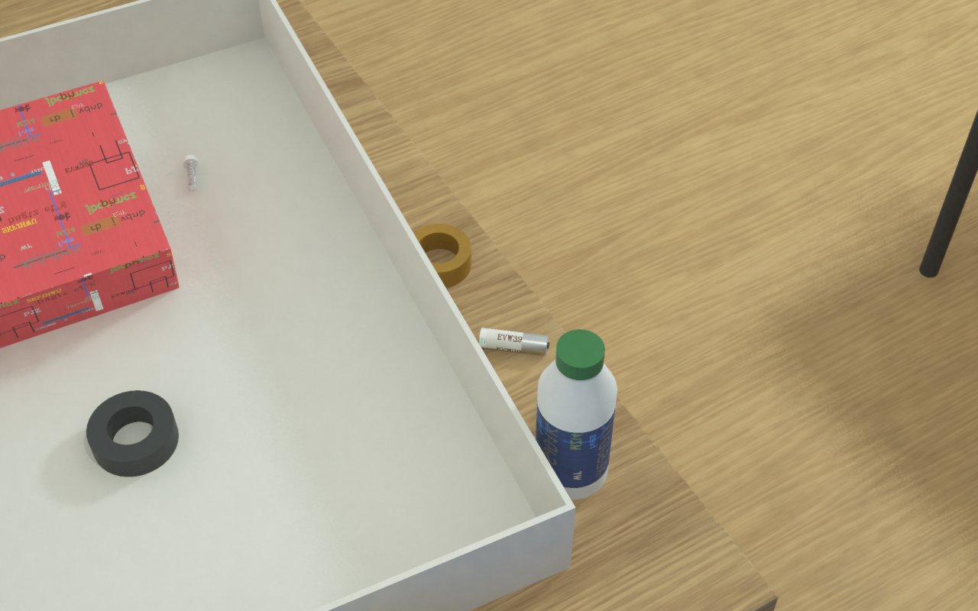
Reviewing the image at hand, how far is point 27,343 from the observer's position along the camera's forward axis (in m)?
0.998

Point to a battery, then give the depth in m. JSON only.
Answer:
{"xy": [513, 341], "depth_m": 0.985}

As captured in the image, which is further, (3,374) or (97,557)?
(3,374)

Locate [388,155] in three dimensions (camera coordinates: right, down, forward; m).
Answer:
(-0.084, -0.126, 1.128)

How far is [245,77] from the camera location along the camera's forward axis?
3.896 ft

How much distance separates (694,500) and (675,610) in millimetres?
84

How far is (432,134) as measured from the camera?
2.221m

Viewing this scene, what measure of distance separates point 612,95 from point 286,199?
50.24 inches

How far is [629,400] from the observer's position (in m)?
1.875

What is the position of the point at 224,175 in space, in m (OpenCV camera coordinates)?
(-0.218, -0.107, 1.110)

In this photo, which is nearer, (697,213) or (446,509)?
(446,509)

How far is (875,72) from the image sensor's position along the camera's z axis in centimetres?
231.5

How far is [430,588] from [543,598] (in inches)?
3.50

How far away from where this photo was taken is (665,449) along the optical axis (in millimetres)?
1823

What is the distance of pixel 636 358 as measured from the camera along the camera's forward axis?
6.307 feet

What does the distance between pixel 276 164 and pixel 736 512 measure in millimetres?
903

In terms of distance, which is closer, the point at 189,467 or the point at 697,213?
the point at 189,467

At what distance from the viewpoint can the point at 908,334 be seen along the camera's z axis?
1949 millimetres
